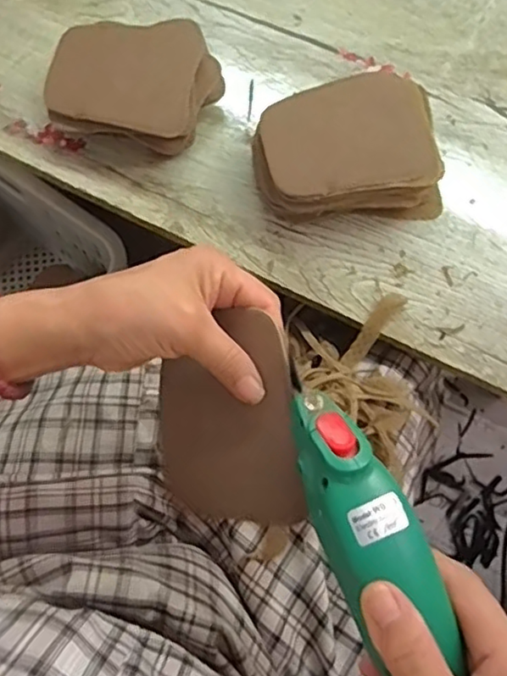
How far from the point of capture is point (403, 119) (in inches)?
16.88

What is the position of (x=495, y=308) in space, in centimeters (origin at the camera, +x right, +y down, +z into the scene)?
(18.1, -2.3, 45.2)

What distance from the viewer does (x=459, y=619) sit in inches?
10.85

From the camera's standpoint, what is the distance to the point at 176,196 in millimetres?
476

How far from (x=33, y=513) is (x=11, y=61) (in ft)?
1.23

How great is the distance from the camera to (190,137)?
0.47 metres

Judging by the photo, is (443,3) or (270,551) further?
(443,3)

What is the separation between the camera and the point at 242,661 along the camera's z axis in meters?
0.36

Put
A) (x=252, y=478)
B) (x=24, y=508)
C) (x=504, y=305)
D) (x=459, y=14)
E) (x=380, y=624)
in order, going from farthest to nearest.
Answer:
(x=459, y=14), (x=504, y=305), (x=24, y=508), (x=252, y=478), (x=380, y=624)

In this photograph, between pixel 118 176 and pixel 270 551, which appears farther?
pixel 118 176

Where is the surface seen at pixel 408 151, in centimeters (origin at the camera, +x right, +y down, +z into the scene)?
(11.3, -13.6, 43.1)

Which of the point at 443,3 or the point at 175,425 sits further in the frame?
the point at 443,3

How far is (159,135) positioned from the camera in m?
0.46

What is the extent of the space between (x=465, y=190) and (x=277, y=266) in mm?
167

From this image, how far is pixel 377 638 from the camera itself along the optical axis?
0.832 ft

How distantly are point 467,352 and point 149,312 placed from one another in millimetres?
255

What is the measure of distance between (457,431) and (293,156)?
2.196 feet

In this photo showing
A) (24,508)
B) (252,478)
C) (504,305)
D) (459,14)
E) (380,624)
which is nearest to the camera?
(380,624)

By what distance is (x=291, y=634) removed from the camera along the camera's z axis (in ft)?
1.34

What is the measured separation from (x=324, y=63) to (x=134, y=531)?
0.41 meters

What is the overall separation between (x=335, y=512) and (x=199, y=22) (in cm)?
44.1

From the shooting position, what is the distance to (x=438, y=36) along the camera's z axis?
51.9cm

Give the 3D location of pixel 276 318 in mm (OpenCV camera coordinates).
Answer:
(13, -11, 326)
